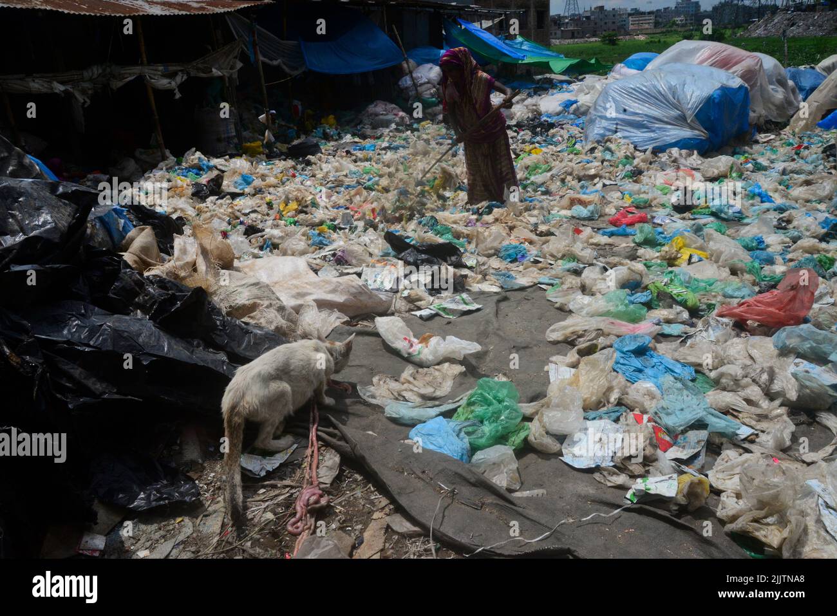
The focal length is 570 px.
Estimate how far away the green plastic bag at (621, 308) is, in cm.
426.2
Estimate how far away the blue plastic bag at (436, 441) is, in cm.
294.9
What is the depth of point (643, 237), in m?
5.930
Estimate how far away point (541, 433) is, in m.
2.959
